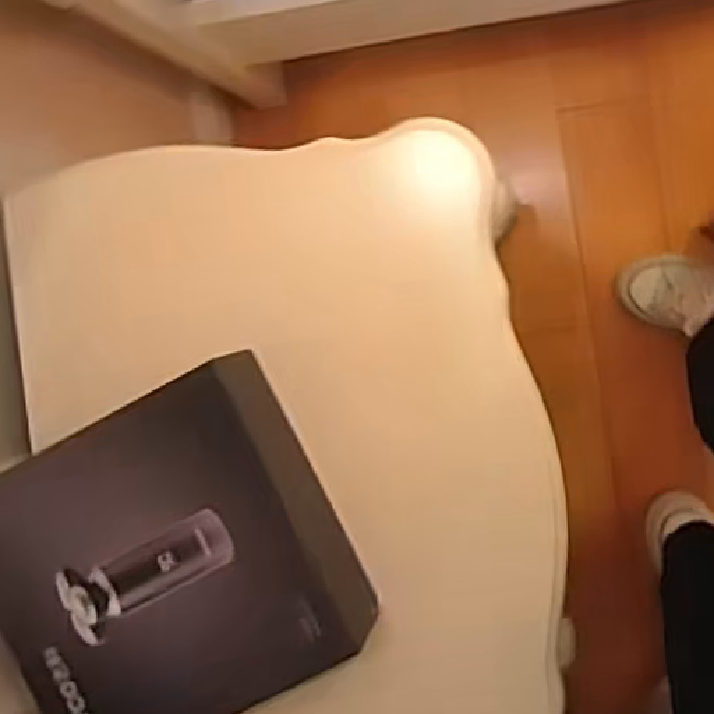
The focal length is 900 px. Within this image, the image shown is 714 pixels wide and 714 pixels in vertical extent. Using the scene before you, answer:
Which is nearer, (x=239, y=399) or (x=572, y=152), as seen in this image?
(x=239, y=399)

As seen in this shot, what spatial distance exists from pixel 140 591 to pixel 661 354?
0.820 m

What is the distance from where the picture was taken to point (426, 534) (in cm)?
67.1

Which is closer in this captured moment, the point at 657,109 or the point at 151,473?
the point at 151,473

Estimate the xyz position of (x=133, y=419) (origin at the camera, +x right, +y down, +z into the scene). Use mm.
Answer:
(-149, 39, 649)

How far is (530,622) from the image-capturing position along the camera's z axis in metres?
0.660

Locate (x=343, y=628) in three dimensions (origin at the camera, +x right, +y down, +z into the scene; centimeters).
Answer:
(-0.5, 17.8, 63.4)

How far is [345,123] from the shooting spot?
1351 mm

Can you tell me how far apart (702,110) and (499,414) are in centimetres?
80.0

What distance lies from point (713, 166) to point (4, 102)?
0.921 m

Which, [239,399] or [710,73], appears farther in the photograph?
[710,73]

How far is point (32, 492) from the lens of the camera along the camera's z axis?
65.6 centimetres

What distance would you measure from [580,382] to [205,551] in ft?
2.540

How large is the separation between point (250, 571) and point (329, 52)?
0.845m

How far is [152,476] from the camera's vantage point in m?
0.648

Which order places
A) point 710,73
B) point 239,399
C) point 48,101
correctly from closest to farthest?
point 239,399
point 48,101
point 710,73

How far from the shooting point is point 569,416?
1.291 m

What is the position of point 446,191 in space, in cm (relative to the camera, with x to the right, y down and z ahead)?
(6.8, -12.3, 65.9)

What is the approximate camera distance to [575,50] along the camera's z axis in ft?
4.082

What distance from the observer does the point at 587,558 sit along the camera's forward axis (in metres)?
1.283

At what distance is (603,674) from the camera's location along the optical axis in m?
1.264

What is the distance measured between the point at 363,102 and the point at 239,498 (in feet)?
2.776

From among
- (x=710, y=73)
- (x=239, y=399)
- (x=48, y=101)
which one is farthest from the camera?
(x=710, y=73)
